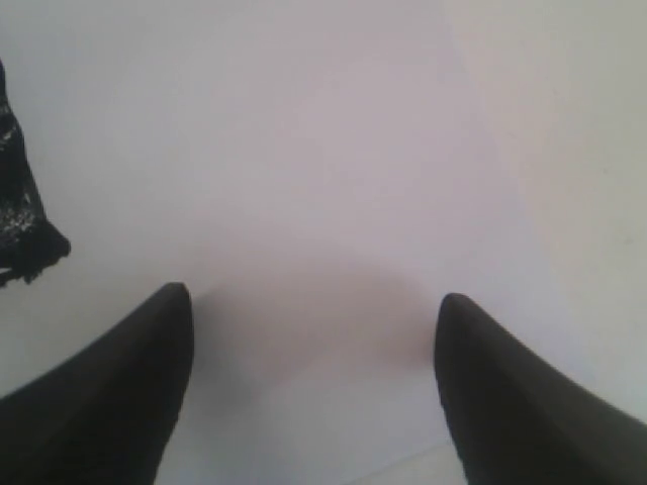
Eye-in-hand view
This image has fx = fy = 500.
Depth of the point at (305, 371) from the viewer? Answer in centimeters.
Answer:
Seen from the camera, the point at (305, 371) lies at a depth of 13 cm.
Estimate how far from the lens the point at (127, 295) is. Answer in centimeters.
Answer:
The estimated depth of the point at (127, 295) from the camera is 13 cm.
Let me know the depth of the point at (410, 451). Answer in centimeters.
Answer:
In camera coordinates, the point at (410, 451) has a depth of 13 cm.
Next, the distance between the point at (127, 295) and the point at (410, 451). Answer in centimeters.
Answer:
The point at (127, 295) and the point at (410, 451) sit about 8 cm from each other.
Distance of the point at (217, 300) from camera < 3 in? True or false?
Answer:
false
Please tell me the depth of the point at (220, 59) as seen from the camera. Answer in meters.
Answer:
The distance between the lens and the point at (220, 59) is 0.14 m.
